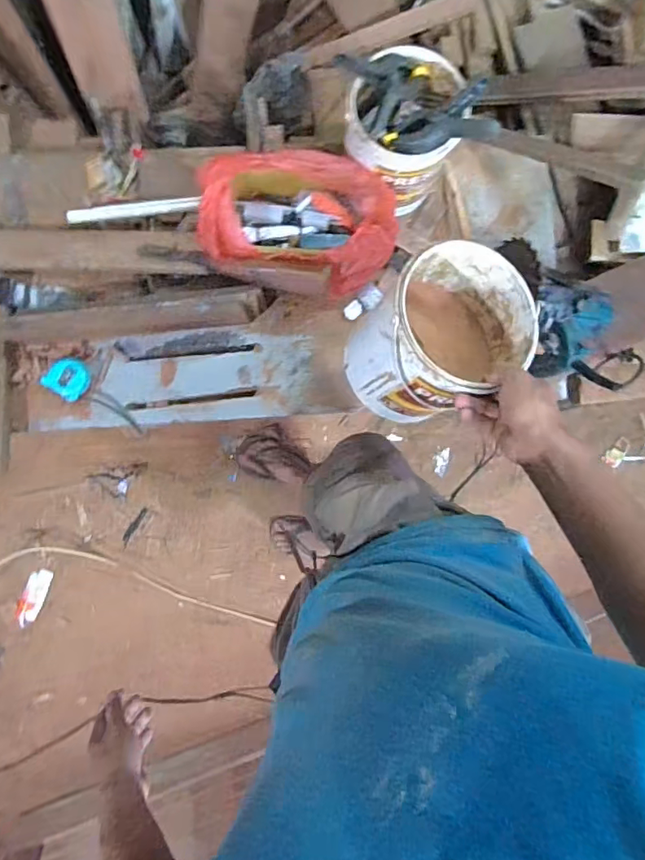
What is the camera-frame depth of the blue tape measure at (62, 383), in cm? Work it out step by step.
Opposite edges: (84, 361), (53, 394)
Actual span parallel to the image plane ~ 7.9 cm
Span in pixels = sqrt((84 - 53)**2 + (394 - 361)**2) = 45 px
Focal length ~ 520 px
Distance from the camera = focal length * actual span / span in pixels = 520 * 7.9 / 45 = 91.3 cm
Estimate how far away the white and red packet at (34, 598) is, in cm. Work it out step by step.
Opposite edges: (46, 569), (20, 628)
Actual span parallel to the image plane ~ 17.9 cm
Span in pixels = sqrt((46 - 20)**2 + (628 - 569)**2) = 64 px
Distance from the camera = focal length * actual span / span in pixels = 520 * 17.9 / 64 = 145.4 cm
